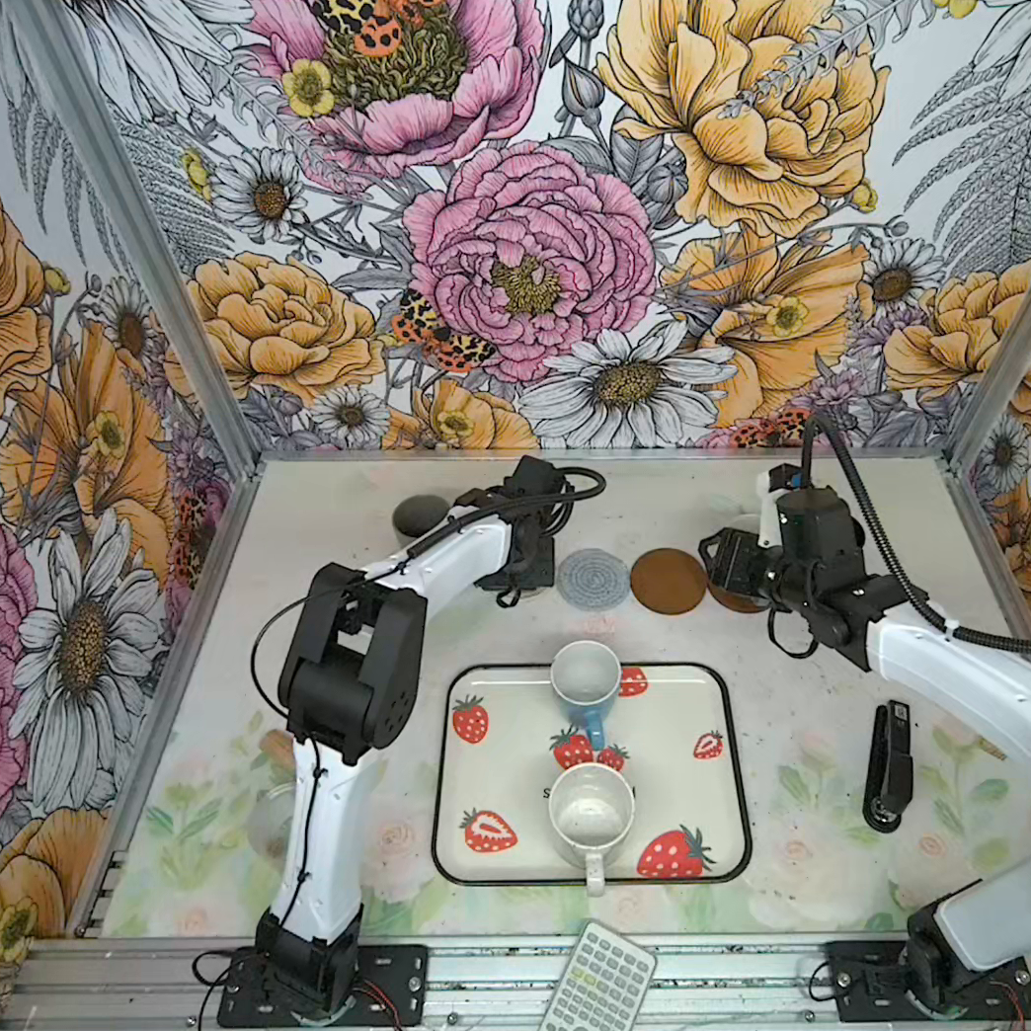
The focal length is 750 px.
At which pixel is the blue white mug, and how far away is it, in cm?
(587, 674), 92.8 cm
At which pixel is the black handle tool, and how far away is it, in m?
(889, 786), 0.835 m
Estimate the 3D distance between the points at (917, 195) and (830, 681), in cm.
63.7
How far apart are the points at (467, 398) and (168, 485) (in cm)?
45.2
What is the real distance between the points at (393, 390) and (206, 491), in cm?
32.9
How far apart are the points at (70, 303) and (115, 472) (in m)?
0.204
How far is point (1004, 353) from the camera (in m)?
1.121
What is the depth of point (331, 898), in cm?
63.4
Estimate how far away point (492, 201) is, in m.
0.964
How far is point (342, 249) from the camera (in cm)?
101.2
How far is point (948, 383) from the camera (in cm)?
119.5
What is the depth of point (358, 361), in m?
1.155
